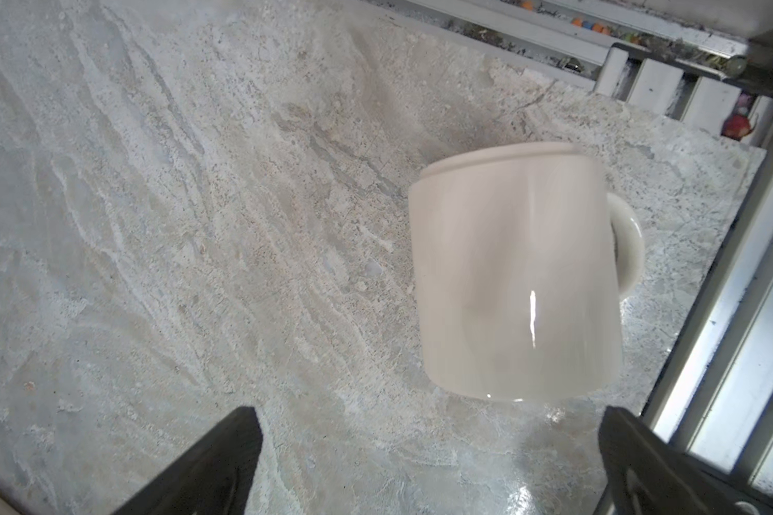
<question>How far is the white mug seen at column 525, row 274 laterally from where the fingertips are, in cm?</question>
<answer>3.4 centimetres right</answer>
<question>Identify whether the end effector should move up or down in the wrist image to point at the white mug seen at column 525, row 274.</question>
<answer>up</answer>
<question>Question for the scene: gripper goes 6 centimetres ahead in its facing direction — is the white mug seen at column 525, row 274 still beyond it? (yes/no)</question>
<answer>no</answer>
